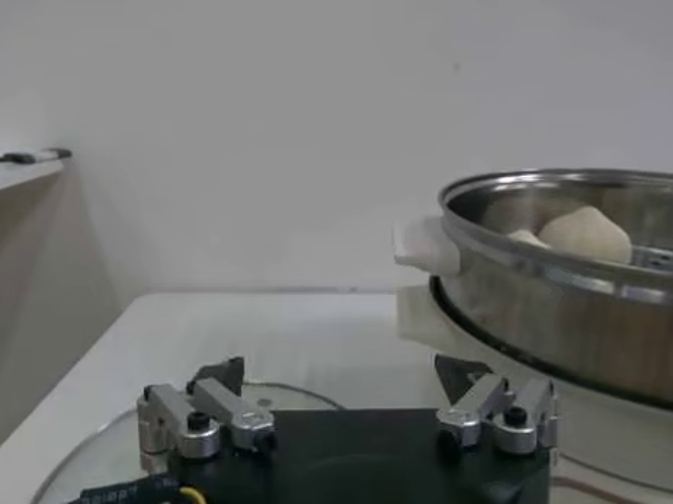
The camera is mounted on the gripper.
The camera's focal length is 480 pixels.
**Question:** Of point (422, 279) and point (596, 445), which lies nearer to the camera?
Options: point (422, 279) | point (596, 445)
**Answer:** point (596, 445)

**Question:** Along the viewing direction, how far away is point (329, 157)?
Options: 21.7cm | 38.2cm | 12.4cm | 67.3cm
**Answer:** 67.3cm

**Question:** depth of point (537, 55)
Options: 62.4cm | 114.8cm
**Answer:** 62.4cm

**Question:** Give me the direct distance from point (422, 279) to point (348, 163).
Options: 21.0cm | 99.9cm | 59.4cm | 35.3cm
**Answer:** 21.0cm

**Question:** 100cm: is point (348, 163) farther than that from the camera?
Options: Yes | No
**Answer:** No

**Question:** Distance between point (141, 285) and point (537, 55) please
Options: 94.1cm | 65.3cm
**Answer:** 65.3cm

